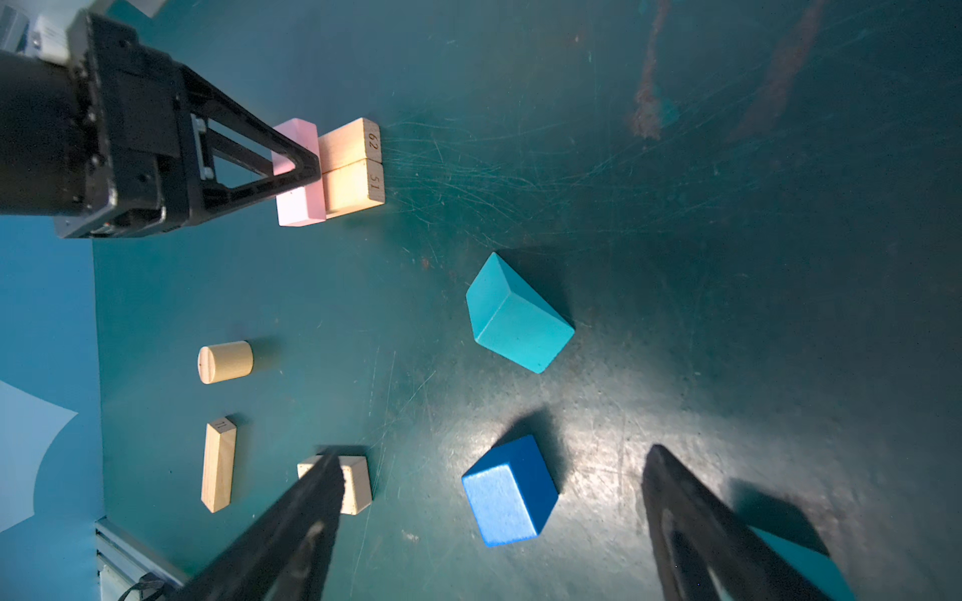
offset from gripper axis to the blue cube = 12mm to the right; 58mm down
TCP lateral offset to the loose tan bar = 242mm to the left
tool tip to the loose tan bar along axis = 145mm
the tan cylinder lateral offset from jaws = 216mm to the left
tool tip to the tan cylinder along axis = 164mm
